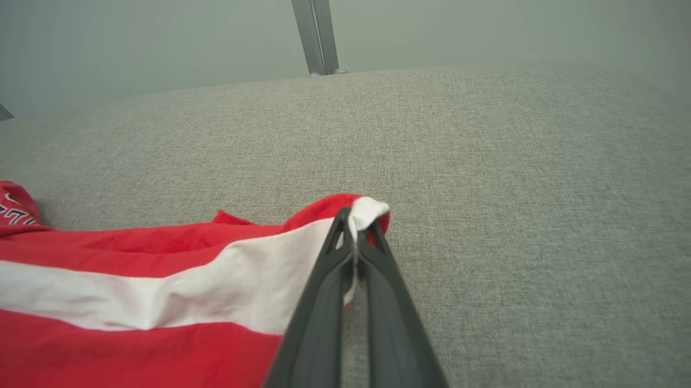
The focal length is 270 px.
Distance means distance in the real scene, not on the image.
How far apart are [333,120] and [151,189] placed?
150mm

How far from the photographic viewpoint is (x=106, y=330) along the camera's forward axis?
12.9 centimetres

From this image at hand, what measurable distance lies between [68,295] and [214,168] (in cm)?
11.0

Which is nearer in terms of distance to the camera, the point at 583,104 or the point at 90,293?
the point at 90,293

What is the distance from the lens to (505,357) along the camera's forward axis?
0.11 m

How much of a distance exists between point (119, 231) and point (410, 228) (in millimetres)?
179

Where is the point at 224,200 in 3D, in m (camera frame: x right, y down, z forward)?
(-0.080, 0.005, 0.177)

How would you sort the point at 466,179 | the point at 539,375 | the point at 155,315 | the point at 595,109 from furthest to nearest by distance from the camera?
the point at 595,109 > the point at 466,179 > the point at 155,315 > the point at 539,375

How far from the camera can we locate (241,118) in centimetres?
25.1

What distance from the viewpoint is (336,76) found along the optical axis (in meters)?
0.30

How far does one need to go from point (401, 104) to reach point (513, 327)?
187 millimetres

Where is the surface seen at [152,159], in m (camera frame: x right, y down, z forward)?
(-0.162, -0.027, 0.220)

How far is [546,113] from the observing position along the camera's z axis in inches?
8.38

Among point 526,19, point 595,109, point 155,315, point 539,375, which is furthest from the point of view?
point 526,19

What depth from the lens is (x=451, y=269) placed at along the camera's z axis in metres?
0.13

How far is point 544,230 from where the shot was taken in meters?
0.14

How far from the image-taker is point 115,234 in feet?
0.53

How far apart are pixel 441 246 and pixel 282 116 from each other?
0.585 feet

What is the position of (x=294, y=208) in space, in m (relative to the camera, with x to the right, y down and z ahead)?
(-0.032, 0.010, 0.167)

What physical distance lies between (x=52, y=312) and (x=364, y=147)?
8.25 inches

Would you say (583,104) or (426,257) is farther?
(583,104)

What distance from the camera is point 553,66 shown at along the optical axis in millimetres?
267

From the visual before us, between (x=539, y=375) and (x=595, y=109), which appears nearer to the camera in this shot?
(x=539, y=375)
